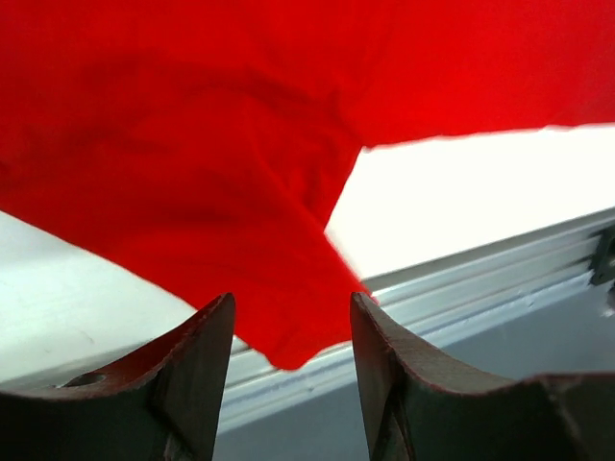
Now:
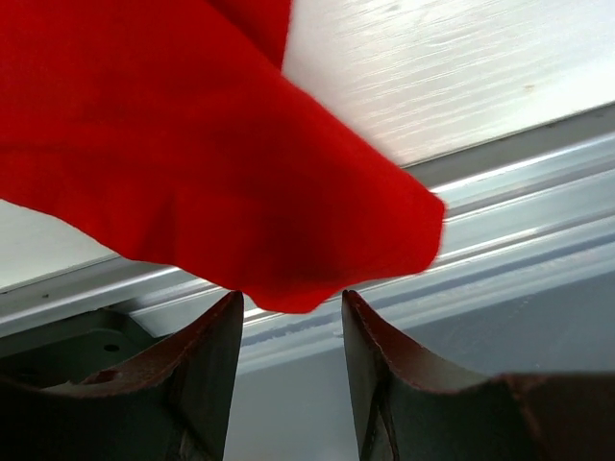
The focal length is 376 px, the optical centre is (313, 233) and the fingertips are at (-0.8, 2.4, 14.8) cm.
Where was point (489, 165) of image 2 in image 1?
[396, 282]
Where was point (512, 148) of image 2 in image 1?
[408, 274]
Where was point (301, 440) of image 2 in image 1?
out of view
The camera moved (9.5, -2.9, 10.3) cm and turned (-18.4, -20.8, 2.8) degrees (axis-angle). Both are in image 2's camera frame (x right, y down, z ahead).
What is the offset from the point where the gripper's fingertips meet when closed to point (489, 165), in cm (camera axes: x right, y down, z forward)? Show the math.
Match in image 1: (396, 282)
Lens distortion: small
Without the rotation = (396, 282) rotated by (18.4, 20.8, -2.8) degrees = (563, 148)
Shift in x = 563 - 489 = 74 px
Pixels from centre = 563 - 313 = 250 px
Depth = (focal length * move right - pixels from centre * move ahead) / shift = (376 * 9.5 - 250 * 10.3) / 74 = (3572 - 2575) / 74 = 997 / 74 = 13.5 cm
Right of the camera = (x - centre x) * depth / focal length = (489 - 313) * 13.5 / 376 = 6.3 cm
Down from the camera = (y - centre y) * depth / focal length = (165 - 233) * 13.5 / 376 = -2.4 cm
From the fingertips = (right, down, depth) - fingertips = (6.3, -2.4, 13.5) - (-0.8, 2.4, 14.8) = (7.1, -4.8, -1.3) cm
Between the fingers? no
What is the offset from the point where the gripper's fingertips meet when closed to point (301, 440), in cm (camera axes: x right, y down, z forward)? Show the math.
Match in image 1: out of view, so can't triangulate
Estimated depth: about 30.9 cm
Right of the camera: about -1.0 cm
Down from the camera: about 17.2 cm
From the fingertips = (right, down, depth) - fingertips = (-1.0, 17.2, 30.9) - (-0.8, 2.4, 14.8) = (-0.2, 14.8, 16.1) cm
Between the fingers? no
